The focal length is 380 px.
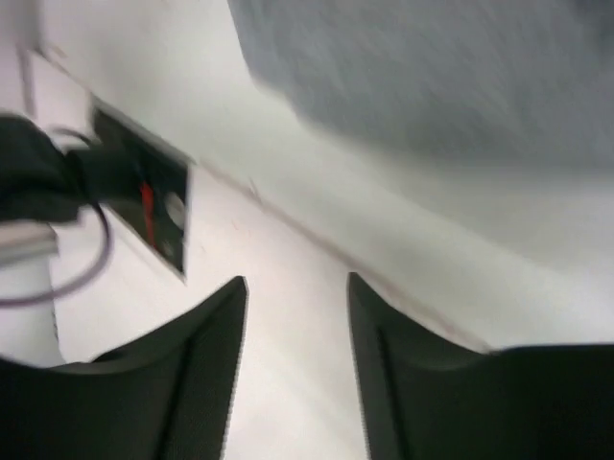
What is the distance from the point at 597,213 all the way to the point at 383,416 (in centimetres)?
13.6

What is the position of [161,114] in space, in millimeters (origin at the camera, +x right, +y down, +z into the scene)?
(-130, -105, 331)

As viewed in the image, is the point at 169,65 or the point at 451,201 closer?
the point at 451,201

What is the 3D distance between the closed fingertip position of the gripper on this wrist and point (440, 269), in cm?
9.4

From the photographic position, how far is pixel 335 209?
0.238m

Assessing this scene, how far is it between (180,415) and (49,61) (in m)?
0.533

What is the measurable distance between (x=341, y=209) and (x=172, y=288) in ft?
0.761

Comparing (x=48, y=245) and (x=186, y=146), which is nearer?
(x=186, y=146)

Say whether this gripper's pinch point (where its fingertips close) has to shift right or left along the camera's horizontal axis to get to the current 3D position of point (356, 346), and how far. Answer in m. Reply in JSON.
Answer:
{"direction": "right", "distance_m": 0.020}

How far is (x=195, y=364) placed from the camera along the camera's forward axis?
0.272 feet

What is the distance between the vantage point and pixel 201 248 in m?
0.333

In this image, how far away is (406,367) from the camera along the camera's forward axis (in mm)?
62

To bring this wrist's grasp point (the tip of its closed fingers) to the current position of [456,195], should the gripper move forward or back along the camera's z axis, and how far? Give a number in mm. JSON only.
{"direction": "forward", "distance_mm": 38}

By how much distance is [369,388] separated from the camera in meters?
0.094

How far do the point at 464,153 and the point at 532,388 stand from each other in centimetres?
16.7

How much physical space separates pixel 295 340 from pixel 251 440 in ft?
0.514

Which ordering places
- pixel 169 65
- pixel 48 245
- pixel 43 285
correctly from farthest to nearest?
pixel 43 285
pixel 48 245
pixel 169 65

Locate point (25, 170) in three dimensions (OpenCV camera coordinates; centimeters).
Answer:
(-20.9, -4.7, 27.5)

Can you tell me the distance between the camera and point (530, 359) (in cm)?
3.3

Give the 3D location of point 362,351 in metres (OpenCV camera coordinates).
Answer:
(0.015, 0.034, 0.108)

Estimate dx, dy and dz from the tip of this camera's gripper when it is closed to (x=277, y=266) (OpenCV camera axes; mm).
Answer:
(-17, 5, 124)

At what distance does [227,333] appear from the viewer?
11.3 cm

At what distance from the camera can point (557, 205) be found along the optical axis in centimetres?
16.1

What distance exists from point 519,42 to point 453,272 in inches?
4.33

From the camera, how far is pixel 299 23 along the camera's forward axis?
0.218 meters

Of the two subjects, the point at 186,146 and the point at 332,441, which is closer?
the point at 332,441

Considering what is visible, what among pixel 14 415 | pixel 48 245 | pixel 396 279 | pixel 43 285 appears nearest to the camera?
pixel 14 415
